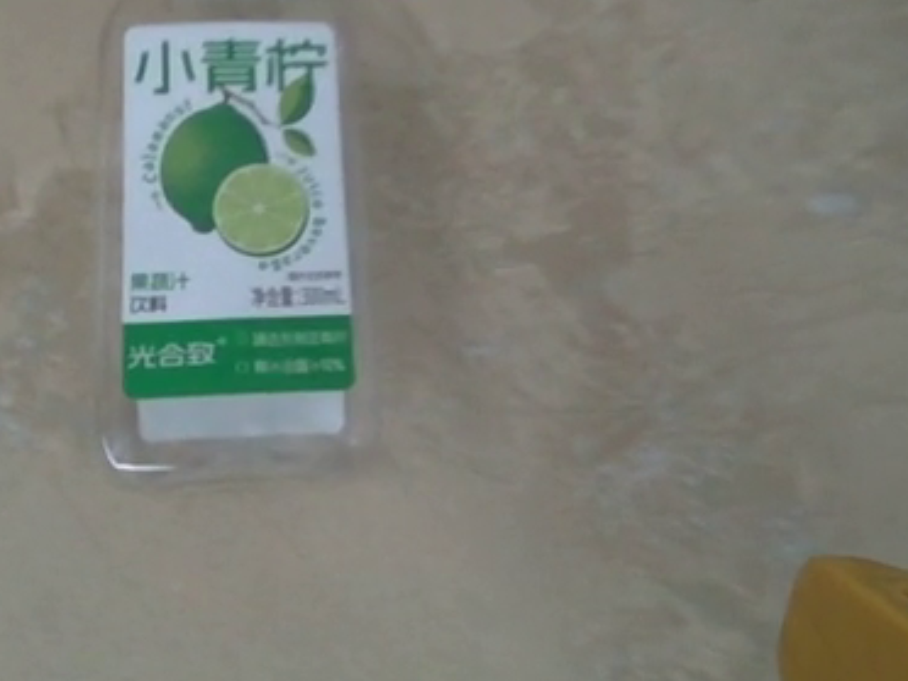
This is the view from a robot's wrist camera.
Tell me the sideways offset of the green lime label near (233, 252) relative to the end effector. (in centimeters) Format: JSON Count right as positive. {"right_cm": -2.6}
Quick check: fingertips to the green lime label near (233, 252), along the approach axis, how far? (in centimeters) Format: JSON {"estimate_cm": 13.1}
